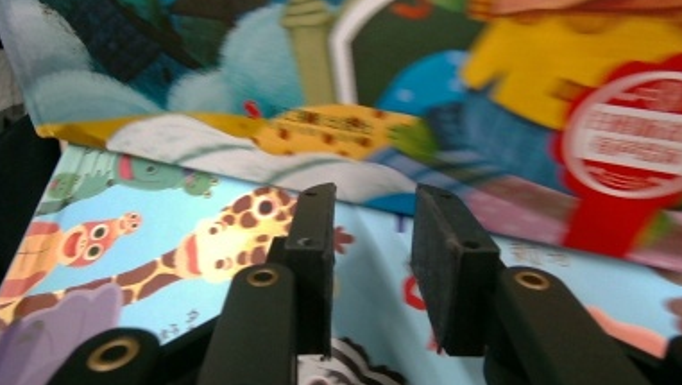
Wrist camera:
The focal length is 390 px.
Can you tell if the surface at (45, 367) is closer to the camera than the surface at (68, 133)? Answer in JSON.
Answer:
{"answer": true}
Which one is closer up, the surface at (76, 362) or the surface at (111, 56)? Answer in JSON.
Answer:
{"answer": "surface at (76, 362)"}
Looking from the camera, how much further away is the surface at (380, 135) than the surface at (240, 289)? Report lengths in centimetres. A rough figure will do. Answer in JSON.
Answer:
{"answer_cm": 8}
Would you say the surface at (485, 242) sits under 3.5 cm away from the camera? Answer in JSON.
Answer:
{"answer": false}
